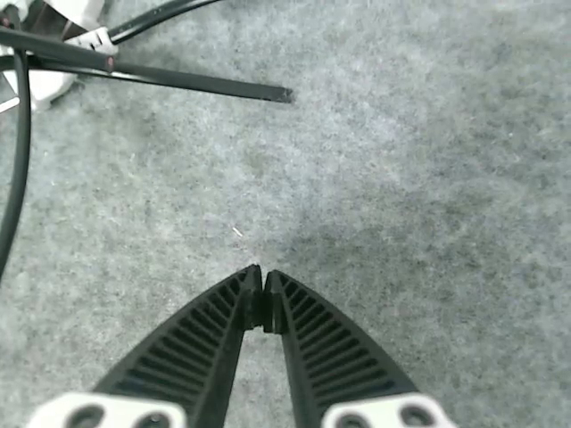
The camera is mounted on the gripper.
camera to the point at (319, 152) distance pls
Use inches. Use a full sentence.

The z-distance from the camera to the point at (319, 152) is 5.9 inches.

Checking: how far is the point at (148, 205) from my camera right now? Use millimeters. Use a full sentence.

The point at (148, 205) is at a depth of 157 millimeters.

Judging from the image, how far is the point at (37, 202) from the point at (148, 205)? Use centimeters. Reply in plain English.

Straight-line distance, the point at (37, 202) to the point at (148, 205): 4.7 centimeters.

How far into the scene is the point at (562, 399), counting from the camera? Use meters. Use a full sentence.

Along the camera's viewing axis, the point at (562, 399) is 0.131 meters out.

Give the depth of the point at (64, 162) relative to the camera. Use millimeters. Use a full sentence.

From where the picture was taken, the point at (64, 162) is about 163 millimeters away.

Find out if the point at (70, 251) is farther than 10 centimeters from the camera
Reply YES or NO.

YES.

